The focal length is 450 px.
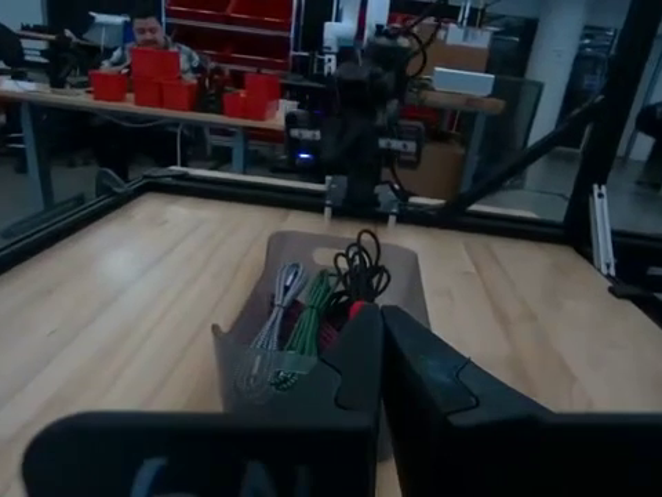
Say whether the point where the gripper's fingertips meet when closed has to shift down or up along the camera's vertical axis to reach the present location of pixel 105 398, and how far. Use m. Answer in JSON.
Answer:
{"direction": "down", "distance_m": 0.089}

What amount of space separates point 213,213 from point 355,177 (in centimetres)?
23.5

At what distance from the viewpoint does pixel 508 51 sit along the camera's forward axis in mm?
4346

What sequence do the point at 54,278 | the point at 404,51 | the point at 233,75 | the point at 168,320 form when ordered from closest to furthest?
the point at 168,320 < the point at 54,278 < the point at 404,51 < the point at 233,75

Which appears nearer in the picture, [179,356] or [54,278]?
[179,356]

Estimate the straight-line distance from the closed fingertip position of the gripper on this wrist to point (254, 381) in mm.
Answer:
186

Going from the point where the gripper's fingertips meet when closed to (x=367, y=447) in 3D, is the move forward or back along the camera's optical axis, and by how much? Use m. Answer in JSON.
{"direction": "back", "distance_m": 0.075}

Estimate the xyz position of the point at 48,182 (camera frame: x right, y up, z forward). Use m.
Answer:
(-1.802, 0.418, 2.898)

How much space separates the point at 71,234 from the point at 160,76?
1.89 m

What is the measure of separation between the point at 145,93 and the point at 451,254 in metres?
2.06

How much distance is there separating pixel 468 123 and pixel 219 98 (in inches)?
52.60

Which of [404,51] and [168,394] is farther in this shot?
[404,51]

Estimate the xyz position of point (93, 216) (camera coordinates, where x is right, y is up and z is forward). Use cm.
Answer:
(-33.1, 4.5, 63.0)

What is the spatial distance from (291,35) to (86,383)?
14.282 feet

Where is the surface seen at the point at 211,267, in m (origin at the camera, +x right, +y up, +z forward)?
(-0.141, -0.022, 0.536)

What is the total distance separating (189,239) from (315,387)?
0.57 metres

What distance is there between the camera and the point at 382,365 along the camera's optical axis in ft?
0.26

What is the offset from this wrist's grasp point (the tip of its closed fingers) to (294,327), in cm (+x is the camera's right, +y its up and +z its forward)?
(-4.2, -4.2, 24.2)

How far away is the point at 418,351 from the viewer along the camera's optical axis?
7.9cm

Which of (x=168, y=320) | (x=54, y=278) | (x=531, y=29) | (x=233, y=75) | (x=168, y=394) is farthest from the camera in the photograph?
(x=531, y=29)

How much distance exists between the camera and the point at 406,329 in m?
0.09

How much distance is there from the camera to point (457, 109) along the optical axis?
2253 millimetres

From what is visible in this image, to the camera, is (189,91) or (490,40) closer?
(189,91)

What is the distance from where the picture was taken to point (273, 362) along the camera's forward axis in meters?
0.27

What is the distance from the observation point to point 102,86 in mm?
2243

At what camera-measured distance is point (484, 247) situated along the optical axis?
69.4 cm

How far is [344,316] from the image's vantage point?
372 mm
